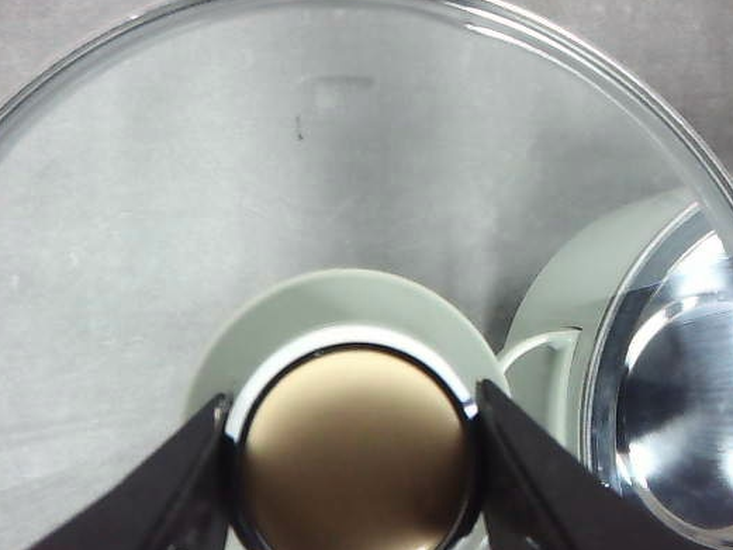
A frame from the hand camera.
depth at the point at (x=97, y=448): 37.7 centimeters
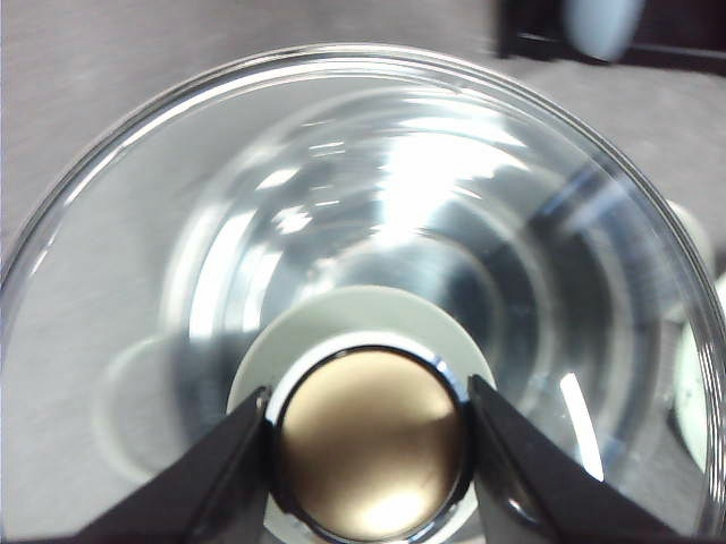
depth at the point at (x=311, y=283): 28.9 centimeters
